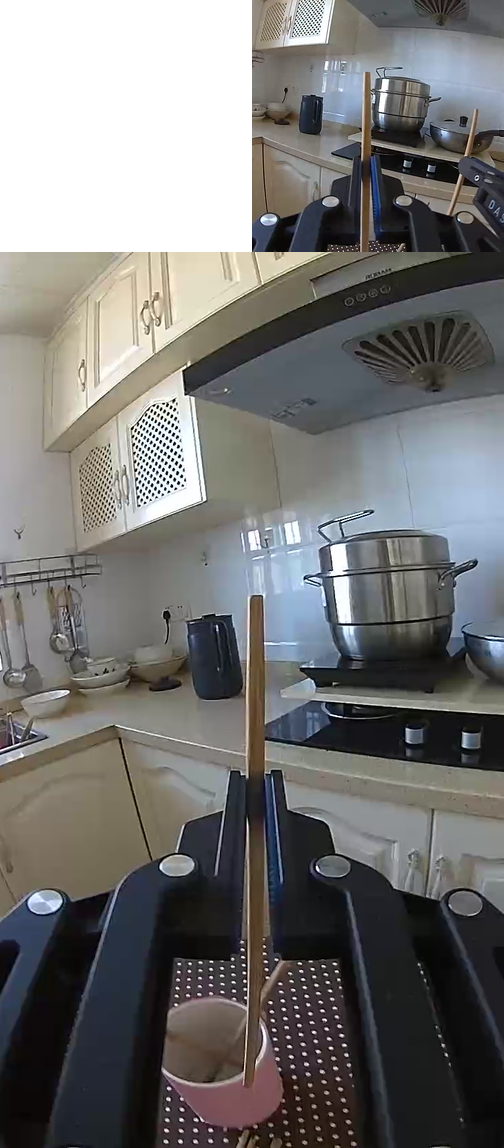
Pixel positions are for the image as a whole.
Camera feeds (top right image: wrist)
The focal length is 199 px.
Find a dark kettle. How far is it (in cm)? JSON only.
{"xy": [311, 114], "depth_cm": 114.9}
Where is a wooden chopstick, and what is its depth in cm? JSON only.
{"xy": [366, 122], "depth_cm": 14.5}
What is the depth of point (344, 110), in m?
1.439
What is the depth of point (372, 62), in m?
1.317
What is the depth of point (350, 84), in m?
1.402
